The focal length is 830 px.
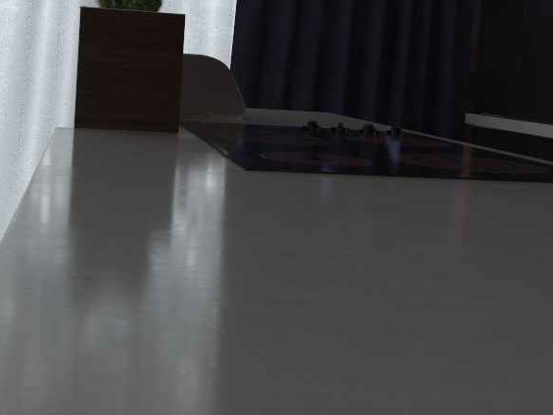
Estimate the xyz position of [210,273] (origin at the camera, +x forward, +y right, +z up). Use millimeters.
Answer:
(476, -37, -37)

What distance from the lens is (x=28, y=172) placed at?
10.2 feet

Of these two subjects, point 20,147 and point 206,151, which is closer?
point 206,151

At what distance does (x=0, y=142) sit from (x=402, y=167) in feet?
7.60

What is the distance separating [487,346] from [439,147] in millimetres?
1088

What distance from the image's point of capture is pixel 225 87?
1987 mm

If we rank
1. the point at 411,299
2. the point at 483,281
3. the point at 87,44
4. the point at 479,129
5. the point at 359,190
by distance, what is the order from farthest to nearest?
the point at 479,129, the point at 87,44, the point at 359,190, the point at 483,281, the point at 411,299

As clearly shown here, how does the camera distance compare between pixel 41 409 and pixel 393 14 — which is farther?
pixel 393 14

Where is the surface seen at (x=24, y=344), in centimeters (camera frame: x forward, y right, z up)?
(34, -10, -5)

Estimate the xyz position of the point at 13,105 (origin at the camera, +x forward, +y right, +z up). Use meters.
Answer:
(3.02, -0.97, 0.37)

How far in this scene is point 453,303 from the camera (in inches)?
17.8

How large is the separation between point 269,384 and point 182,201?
1.34ft

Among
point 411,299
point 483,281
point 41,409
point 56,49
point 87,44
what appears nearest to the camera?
point 41,409

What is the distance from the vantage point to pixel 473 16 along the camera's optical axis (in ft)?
10.9

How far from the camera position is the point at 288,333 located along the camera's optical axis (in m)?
0.38

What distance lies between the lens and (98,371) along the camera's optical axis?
0.32m

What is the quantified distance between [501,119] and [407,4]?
1.92 ft

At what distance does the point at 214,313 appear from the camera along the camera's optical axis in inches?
15.8

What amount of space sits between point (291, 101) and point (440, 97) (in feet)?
2.02

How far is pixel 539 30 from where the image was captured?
9.28 ft

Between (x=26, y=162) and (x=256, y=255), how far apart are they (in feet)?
8.93

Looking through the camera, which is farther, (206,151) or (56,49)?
(56,49)

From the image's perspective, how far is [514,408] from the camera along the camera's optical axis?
0.31 meters
